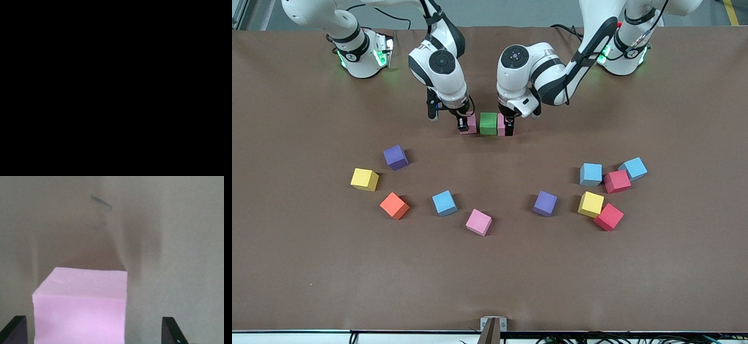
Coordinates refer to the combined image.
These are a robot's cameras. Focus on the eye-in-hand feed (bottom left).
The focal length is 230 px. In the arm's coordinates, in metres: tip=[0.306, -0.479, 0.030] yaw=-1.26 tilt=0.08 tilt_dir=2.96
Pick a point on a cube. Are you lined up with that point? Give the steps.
Cube: at (80, 330)
Where the gripper would land: (94, 330)
Gap right in the picture ≈ -0.006 m
Gap up in the picture ≈ 0.010 m
Picture right, in the arm's axes = (cos(yaw), sin(yaw)) = (cos(-1.26), sin(-1.26)) = (0.306, -0.952)
Picture up, in the arm's axes = (-sin(yaw), cos(yaw)) = (0.952, 0.306)
Move = gap right · picture right + gap up · picture up = -0.006 · (0.306, -0.952) + 0.010 · (0.952, 0.306) = (0.008, 0.009) m
New position = tip + move = (0.306, -0.479) + (0.008, 0.009) = (0.314, -0.470) m
Length of the move = √(0.008² + 0.009²) = 0.012 m
Lined up (within 0.02 m)? 0.012 < 0.02, so yes
